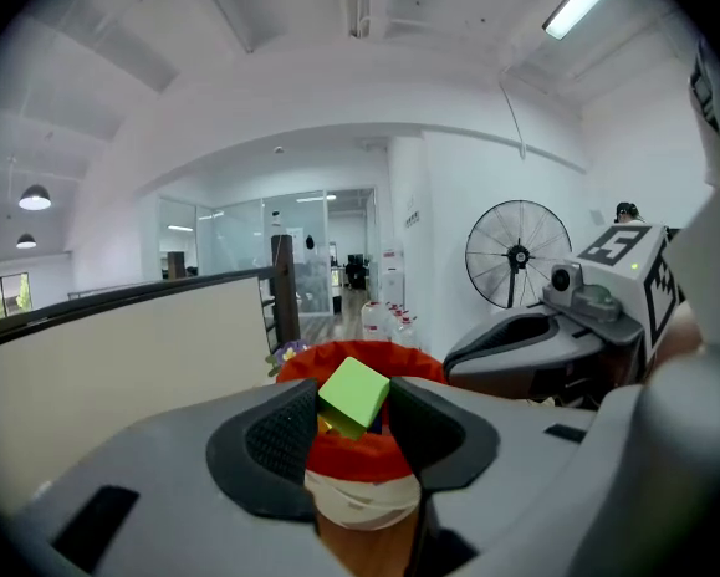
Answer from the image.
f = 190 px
<question>Point to a green block.</question>
<answer><353, 393></answer>
<question>Quick check: how far is point <394, 291> from point <238, 277>?</question>
<answer>About 212.7 centimeters apart.</answer>
<question>Give me the depth of point <350, 402>.</question>
<answer>Approximately 9.6 centimeters.</answer>
<question>Locate any container with one point.</question>
<answer><364, 455></answer>
